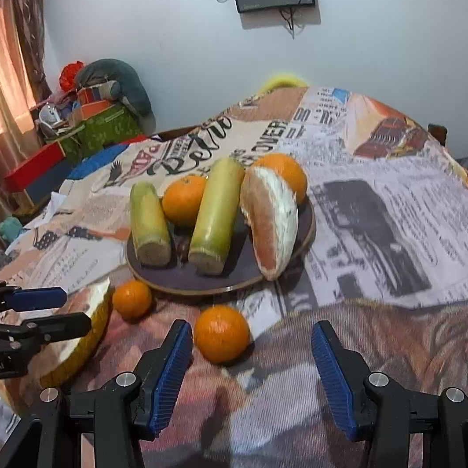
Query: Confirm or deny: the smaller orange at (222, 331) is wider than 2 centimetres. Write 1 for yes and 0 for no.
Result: 1
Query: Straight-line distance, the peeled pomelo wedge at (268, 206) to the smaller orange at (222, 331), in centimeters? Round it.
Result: 9 centimetres
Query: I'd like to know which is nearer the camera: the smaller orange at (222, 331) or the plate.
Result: the smaller orange
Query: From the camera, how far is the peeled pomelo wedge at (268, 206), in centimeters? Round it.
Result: 20 centimetres
